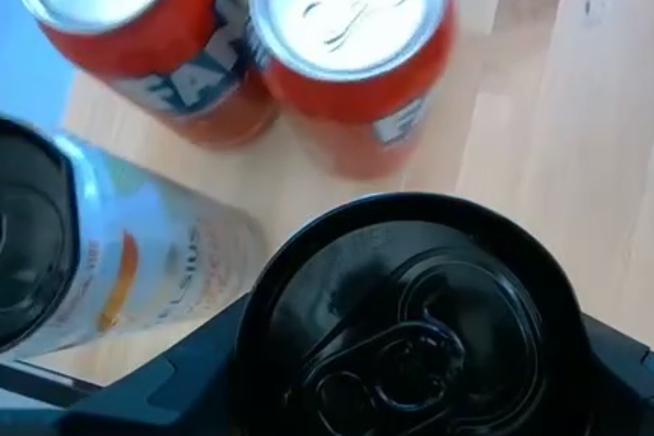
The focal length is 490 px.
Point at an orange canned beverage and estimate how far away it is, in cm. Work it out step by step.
Position in the image: (351, 15)
Edges: (258, 64), (444, 64)
Size in the image = 444 - 258 = 186 px
Real size ≈ 5.9 cm
Depth = focal length × real size / size in the image = 490 × 5.9 / 186 = 15.5 cm
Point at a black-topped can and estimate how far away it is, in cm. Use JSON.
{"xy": [32, 250], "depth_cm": 11.6}
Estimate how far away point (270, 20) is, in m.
0.145
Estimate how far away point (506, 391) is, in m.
0.080
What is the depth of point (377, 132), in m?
0.175
